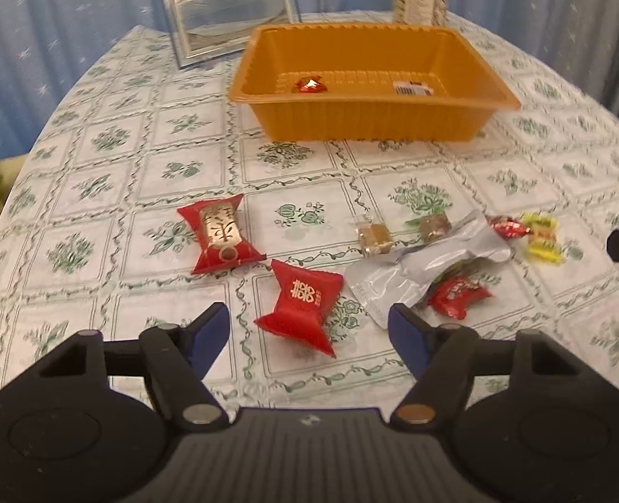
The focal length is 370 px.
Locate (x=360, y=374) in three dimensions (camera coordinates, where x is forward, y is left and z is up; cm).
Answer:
(20.1, -2.9, -7.1)

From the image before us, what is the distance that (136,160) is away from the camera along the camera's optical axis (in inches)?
13.49

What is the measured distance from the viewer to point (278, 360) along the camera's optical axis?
0.209 meters

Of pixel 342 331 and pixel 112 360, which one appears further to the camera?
pixel 342 331

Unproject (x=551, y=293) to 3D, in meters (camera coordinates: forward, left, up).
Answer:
(0.223, -0.175, -0.034)

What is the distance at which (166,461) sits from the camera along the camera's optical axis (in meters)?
0.050

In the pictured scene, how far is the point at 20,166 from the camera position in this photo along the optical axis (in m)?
0.683

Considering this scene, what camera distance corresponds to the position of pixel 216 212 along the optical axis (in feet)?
0.799

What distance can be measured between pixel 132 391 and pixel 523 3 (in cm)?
117.1

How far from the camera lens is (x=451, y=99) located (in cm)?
28.4

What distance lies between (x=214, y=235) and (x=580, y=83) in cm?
143.9

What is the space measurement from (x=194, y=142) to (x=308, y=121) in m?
0.123

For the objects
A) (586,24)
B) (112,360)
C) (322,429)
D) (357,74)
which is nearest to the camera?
(322,429)

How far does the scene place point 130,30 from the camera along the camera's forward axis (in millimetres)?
644

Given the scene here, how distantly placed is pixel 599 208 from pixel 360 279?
259mm

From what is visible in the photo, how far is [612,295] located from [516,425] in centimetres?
25.6

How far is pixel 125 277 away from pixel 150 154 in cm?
15.9

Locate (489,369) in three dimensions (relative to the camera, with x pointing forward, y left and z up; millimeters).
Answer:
(84, -47, -32)

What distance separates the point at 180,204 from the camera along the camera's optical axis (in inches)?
11.64

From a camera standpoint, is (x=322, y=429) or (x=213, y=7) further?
(x=213, y=7)

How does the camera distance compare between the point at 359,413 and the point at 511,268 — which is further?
the point at 511,268

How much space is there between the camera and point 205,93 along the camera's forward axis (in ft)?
1.360

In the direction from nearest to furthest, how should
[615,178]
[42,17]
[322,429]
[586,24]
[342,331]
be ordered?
1. [322,429]
2. [342,331]
3. [615,178]
4. [42,17]
5. [586,24]
